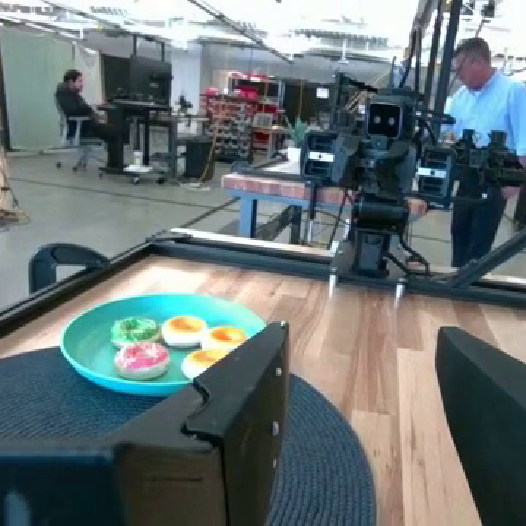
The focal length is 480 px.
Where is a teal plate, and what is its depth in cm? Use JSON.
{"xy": [88, 349], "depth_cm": 47.7}
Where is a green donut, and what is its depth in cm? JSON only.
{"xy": [133, 329], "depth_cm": 49.9}
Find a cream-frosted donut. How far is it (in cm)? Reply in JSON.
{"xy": [143, 358], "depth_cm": 44.7}
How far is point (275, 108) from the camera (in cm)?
441.2
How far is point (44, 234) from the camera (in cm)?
346.9
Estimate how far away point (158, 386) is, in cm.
40.2
